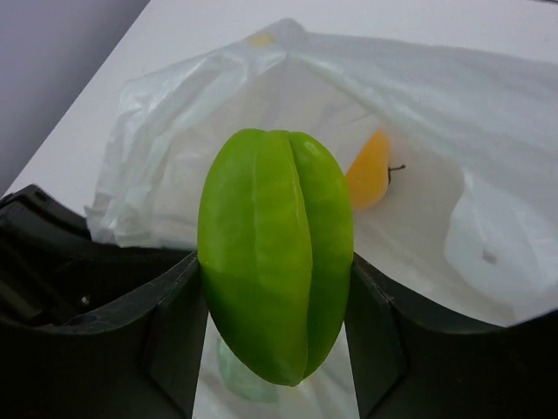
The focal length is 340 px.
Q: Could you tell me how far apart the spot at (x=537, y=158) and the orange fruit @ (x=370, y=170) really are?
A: 5.4 inches
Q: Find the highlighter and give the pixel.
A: Not in frame
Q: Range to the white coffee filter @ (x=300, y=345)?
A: Not visible
